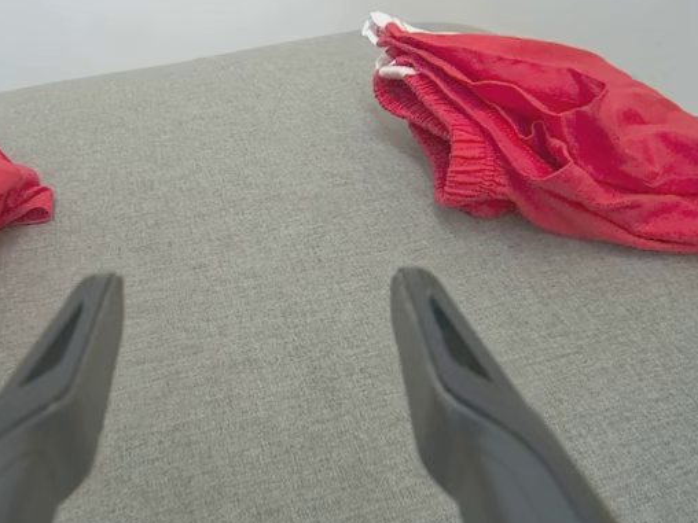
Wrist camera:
Query: Is it the surface at (286, 188) or the surface at (177, 117) that's farther from the camera?
Result: The surface at (177, 117) is further away.
Query: Can you tell if the surface at (190, 361) is closer to the camera than the surface at (50, 48)?
Result: yes
Query: Say the depth of the surface at (227, 356). In centimeters, please.
Result: The depth is 23.9 centimetres.
Query: Looking at this photo, what's the depth of the surface at (191, 319)? In centimeters, please.
Result: 25.2 centimetres.
Query: From the camera, how far is the surface at (147, 15)? In centimeters, please.
Result: 62.9 centimetres.
Query: How far apart are the surface at (227, 356) and the surface at (191, 319) in real space, point to point? In centimeters, please.
Result: Best guess: 2.4 centimetres.
